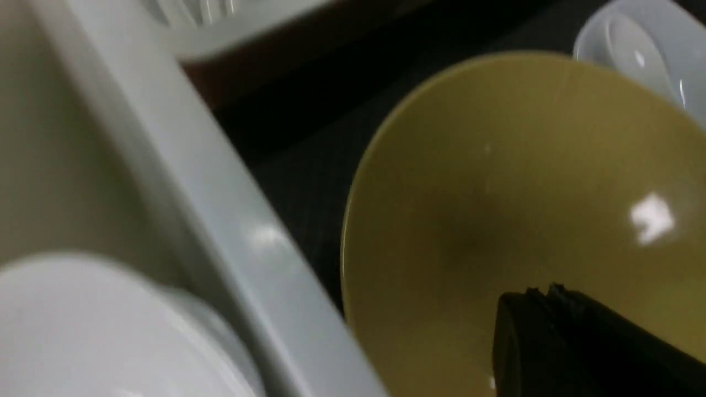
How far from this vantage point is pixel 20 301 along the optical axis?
0.516 ft

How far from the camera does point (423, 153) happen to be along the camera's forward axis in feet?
0.871

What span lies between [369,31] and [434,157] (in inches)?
5.35

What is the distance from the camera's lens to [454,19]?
1.219 ft

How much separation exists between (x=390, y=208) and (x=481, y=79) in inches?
3.40

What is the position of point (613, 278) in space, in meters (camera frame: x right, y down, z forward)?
(0.149, 0.042, 0.289)

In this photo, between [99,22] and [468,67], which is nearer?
[99,22]

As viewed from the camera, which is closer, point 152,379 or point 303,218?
point 152,379

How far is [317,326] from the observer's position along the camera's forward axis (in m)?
0.147

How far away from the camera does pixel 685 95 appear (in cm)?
35.3

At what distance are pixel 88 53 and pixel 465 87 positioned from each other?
0.177 metres

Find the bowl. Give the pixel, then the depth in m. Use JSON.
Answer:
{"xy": [496, 165], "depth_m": 0.293}

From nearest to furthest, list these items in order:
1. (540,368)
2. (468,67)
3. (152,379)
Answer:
1. (540,368)
2. (152,379)
3. (468,67)

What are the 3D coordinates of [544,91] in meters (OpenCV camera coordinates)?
(0.106, -0.064, 0.282)

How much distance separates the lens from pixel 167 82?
0.548ft

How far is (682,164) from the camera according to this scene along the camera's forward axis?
0.908ft

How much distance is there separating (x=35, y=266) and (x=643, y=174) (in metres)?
0.298

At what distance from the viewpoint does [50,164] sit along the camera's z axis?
289 millimetres
